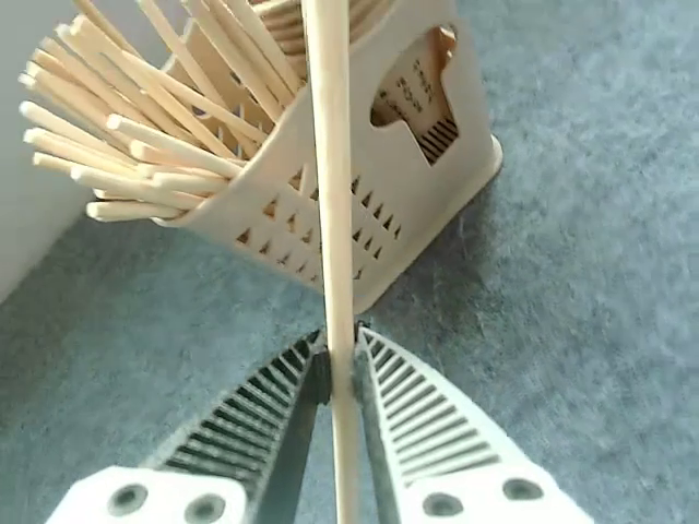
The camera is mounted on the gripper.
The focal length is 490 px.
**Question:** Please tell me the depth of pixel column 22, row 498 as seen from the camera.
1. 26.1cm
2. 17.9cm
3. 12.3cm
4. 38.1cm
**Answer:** 4. 38.1cm

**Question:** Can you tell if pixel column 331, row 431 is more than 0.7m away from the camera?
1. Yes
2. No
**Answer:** 2. No

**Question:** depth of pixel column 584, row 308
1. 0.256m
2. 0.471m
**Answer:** 1. 0.256m

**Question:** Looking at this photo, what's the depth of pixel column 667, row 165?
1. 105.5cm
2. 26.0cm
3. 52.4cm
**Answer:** 2. 26.0cm

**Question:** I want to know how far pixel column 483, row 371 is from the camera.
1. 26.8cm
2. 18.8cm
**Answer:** 1. 26.8cm

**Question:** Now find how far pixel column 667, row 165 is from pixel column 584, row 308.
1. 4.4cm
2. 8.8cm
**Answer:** 2. 8.8cm

